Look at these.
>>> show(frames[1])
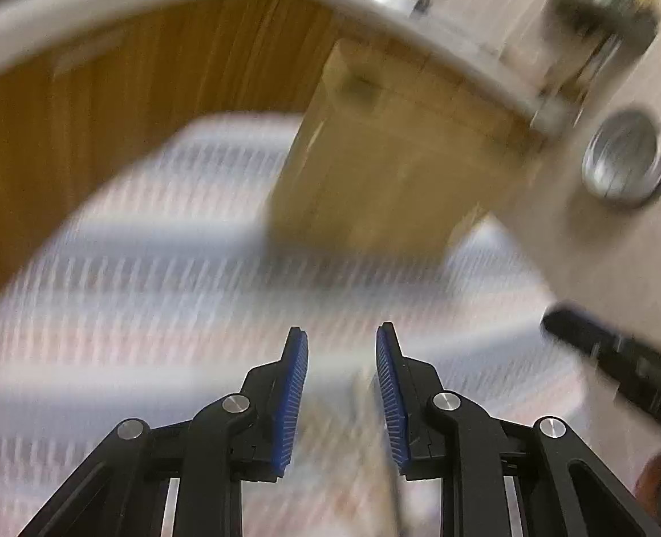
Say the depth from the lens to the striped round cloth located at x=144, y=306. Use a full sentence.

The distance from the camera to the striped round cloth located at x=144, y=306 comes out to 21.5cm.

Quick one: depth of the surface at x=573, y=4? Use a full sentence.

The estimated depth of the surface at x=573, y=4 from the camera is 71.2cm.

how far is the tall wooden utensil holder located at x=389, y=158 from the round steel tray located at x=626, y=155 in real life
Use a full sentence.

The tall wooden utensil holder located at x=389, y=158 lies at a distance from the round steel tray located at x=626, y=155 of about 86.9cm.

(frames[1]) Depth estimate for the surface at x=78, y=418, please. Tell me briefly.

From the lens, the surface at x=78, y=418 is about 15.7cm away.

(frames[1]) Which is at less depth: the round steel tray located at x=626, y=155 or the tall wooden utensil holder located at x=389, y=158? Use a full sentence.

In the depth comparison of the round steel tray located at x=626, y=155 and the tall wooden utensil holder located at x=389, y=158, the closer one is the tall wooden utensil holder.

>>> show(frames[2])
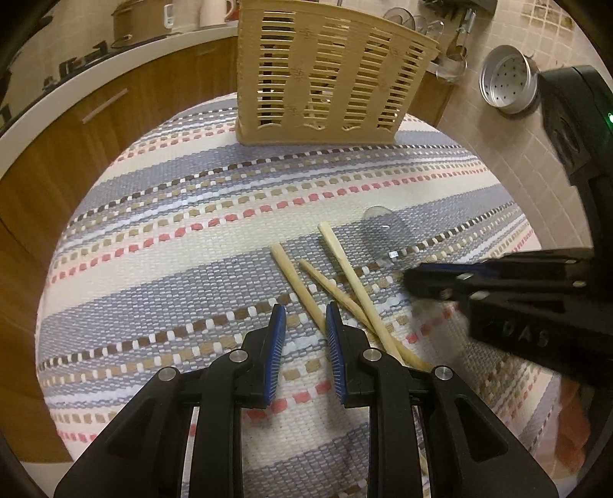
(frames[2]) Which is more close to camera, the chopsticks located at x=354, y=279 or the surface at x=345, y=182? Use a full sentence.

Looking at the chopsticks located at x=354, y=279 and the surface at x=345, y=182, the camera sits closer to the chopsticks located at x=354, y=279.

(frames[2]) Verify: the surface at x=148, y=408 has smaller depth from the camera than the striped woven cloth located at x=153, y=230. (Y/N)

Y

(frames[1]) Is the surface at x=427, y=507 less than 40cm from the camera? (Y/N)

Y

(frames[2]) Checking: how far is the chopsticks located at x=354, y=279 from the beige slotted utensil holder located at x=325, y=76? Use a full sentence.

The Euclidean distance from the chopsticks located at x=354, y=279 to the beige slotted utensil holder located at x=325, y=76 measures 17.2cm.

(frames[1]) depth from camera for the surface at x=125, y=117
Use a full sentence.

The range from the camera to the surface at x=125, y=117 is 53.1cm.

